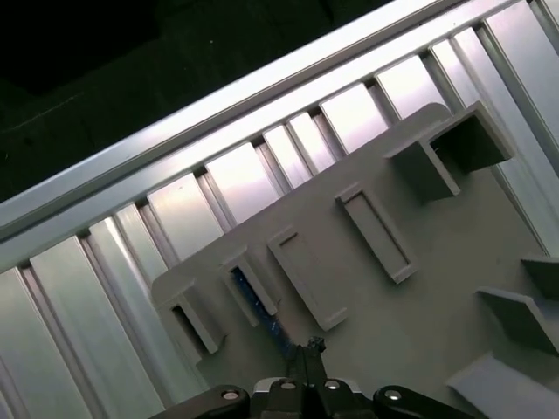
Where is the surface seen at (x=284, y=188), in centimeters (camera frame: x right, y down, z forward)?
(0.4, -1.5, 21.1)

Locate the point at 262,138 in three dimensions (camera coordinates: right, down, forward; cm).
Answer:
(-1.0, -4.7, 21.5)

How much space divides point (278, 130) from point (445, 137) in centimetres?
9.6

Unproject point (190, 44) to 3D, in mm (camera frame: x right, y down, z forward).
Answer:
(-263, -512, 1033)

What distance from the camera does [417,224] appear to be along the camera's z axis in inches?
7.98

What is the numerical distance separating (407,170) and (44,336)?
233 mm

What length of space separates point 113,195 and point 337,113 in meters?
0.145

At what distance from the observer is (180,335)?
17.6 centimetres

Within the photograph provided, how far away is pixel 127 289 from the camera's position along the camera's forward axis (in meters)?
0.205

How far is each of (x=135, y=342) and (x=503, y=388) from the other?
20.2cm

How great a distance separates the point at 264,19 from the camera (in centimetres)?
104.3

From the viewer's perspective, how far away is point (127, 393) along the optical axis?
0.662 feet

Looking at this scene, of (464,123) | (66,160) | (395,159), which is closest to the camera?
(464,123)

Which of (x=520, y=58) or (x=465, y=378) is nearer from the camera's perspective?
(x=465, y=378)

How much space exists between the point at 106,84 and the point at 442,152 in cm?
107.8

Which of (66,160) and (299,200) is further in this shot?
(66,160)

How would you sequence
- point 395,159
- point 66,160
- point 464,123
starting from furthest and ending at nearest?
1. point 66,160
2. point 395,159
3. point 464,123

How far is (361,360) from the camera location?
0.199 m

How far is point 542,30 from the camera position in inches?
8.56

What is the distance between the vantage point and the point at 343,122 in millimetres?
212

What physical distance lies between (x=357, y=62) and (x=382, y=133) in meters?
0.049

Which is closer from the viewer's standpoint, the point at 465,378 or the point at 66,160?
the point at 465,378

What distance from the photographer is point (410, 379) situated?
19.9 cm
